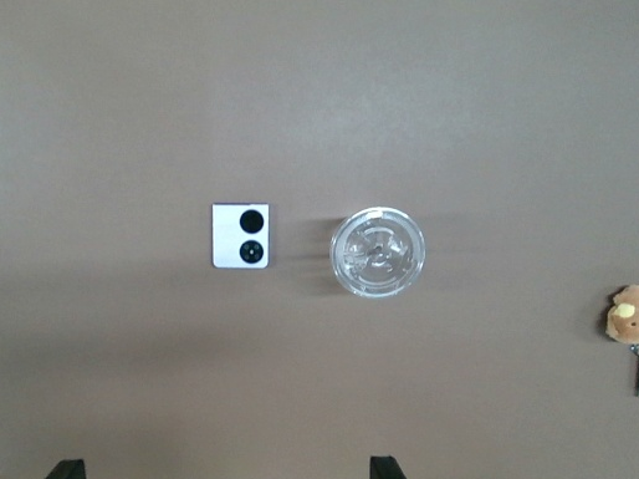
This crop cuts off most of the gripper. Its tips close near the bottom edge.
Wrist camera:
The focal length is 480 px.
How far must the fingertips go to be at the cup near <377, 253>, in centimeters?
39.3 centimeters
